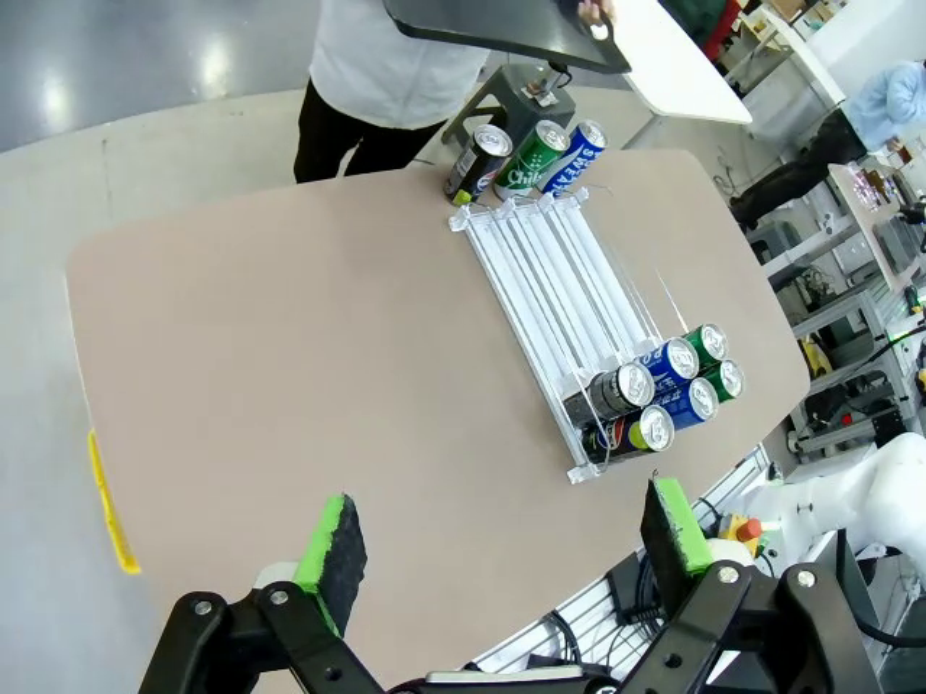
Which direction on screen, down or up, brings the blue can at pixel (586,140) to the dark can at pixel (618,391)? Down.
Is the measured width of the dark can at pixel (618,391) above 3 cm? Yes.
